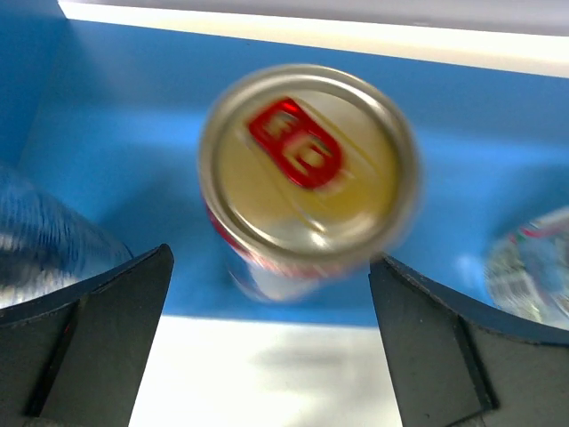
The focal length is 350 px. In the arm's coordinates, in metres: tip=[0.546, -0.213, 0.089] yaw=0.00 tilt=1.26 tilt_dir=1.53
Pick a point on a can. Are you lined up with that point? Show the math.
Can: at (308, 159)
Where the gripper would land, going straight down: (269, 257)
Gap right in the picture ≈ 0.003 m
Gap up in the picture ≈ 0.003 m
Picture right, in the arm's axes = (cos(yaw), sin(yaw)) = (cos(0.00), sin(0.00)) = (1.000, 0.000)
Picture up, in the arm's axes = (-sin(yaw), cos(yaw)) = (0.000, 1.000)
Move = gap right × picture right + gap up × picture up = 0.003 × (1.000, 0.000) + 0.003 × (0.000, 1.000) = (0.003, 0.003) m
Goal = tip + move = (0.546, -0.213) + (0.003, 0.003) = (0.549, -0.210) m
Distance to move = √(0.003² + 0.003²) = 0.004 m
Lined up (within 0.02 m)? 0.004 < 0.02, so yes
